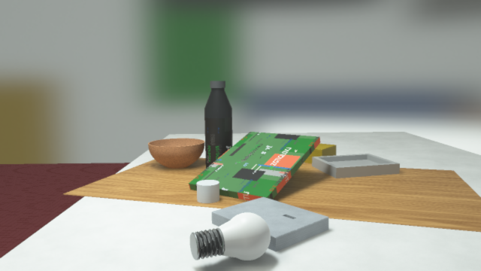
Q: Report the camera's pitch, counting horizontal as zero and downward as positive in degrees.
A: roughly 8 deg
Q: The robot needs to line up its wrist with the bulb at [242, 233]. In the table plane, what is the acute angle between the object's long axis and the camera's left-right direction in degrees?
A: roughly 24 deg
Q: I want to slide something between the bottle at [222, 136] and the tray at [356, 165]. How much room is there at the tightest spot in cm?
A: roughly 16.0 centimeters
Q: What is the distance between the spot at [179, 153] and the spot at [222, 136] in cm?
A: roughly 8.7 centimeters
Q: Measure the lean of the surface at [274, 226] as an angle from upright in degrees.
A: roughly 90 deg
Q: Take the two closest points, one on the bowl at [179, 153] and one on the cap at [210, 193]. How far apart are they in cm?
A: roughly 17.5 centimeters
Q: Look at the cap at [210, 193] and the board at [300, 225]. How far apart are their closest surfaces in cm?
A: roughly 6.3 centimeters
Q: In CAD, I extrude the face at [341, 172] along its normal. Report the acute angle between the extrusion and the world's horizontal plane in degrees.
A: roughly 1 deg
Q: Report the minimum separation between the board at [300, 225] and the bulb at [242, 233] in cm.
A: roughly 0.9 centimeters
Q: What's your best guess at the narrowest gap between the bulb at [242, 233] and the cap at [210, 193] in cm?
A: roughly 15.8 centimeters
